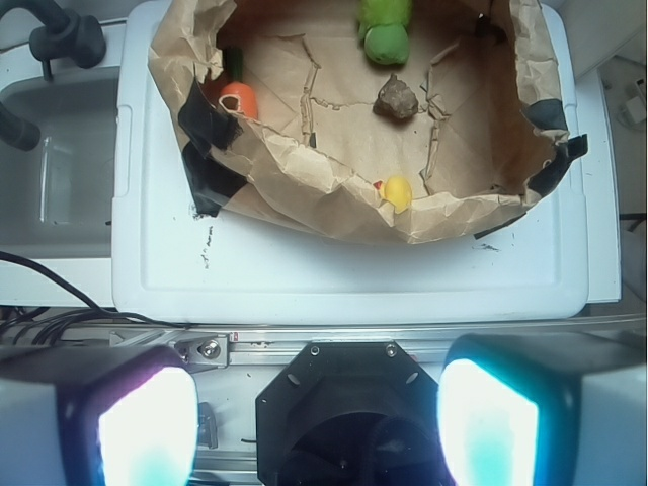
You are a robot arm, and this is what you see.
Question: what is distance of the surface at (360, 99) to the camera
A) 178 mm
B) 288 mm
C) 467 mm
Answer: B)

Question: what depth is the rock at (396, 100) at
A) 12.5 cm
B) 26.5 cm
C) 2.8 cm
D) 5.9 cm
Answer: B)

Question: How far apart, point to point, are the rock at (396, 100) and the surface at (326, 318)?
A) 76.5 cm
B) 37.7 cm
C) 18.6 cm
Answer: C)

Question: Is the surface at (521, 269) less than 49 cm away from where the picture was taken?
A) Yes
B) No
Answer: A)

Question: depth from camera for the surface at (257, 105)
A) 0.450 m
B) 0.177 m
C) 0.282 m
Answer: C)

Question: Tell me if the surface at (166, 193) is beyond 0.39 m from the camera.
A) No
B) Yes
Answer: A)

